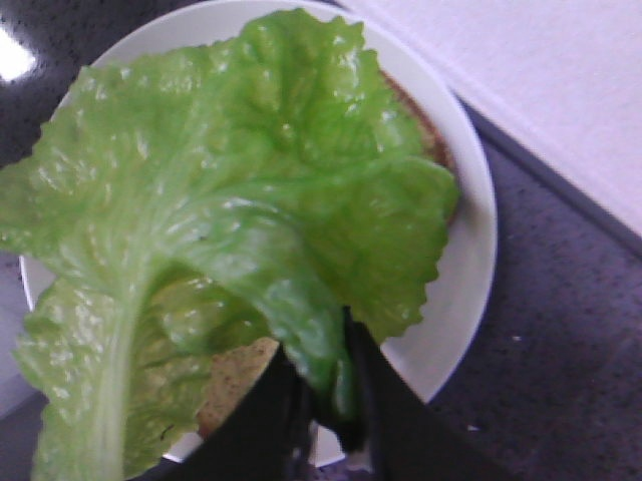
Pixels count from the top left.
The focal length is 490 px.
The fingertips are 8.3 cm off the countertop.
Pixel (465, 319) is 1.8 cm above the countertop.
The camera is 20.2 cm above the countertop.
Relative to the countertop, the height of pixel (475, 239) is 1.7 cm.
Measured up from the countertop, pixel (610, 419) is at 0.0 cm.
